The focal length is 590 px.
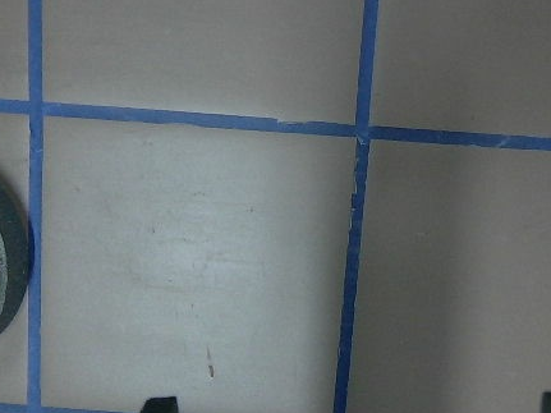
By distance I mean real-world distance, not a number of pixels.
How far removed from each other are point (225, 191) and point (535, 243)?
236 mm

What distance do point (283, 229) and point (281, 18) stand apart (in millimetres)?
154

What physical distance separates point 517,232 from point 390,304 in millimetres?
110

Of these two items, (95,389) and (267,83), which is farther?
(95,389)

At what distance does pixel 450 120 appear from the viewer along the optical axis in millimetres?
426

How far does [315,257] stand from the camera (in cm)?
45.0

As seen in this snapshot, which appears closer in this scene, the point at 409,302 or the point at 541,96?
the point at 541,96

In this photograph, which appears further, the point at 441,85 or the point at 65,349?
the point at 65,349

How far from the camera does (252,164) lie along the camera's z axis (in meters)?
0.441

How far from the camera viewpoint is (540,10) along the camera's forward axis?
0.409 metres

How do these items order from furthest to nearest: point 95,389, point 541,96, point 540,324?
point 95,389 > point 540,324 > point 541,96

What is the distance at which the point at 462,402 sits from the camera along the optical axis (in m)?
0.463

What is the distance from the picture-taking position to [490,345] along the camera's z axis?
0.453 meters

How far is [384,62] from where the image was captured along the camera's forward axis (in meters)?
0.422

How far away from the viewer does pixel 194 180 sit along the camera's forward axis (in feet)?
1.462

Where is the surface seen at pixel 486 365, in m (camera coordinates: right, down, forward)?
(0.164, 0.124, 0.456)

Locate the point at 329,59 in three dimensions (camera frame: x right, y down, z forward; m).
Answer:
(0.039, -0.106, 0.424)

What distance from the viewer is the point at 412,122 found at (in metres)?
0.428

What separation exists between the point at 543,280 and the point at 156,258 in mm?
295

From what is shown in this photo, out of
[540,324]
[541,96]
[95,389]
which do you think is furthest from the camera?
[95,389]

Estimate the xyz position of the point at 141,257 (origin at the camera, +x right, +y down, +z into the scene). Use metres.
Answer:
(-0.102, 0.039, 0.458)

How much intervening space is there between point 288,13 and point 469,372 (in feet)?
1.003

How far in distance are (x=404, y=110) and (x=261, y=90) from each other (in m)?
0.105
